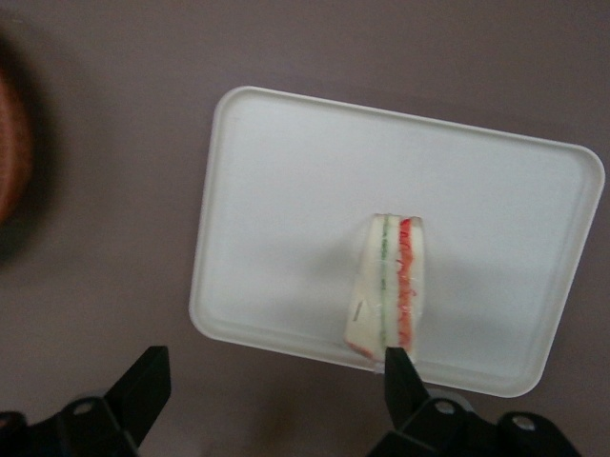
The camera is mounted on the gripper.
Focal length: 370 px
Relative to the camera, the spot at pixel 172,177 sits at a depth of 39.0 cm.
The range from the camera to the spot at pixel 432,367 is 39.8 cm.
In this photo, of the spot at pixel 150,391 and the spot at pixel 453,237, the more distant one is the spot at pixel 453,237.
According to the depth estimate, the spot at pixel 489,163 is 36.1 cm from the camera.
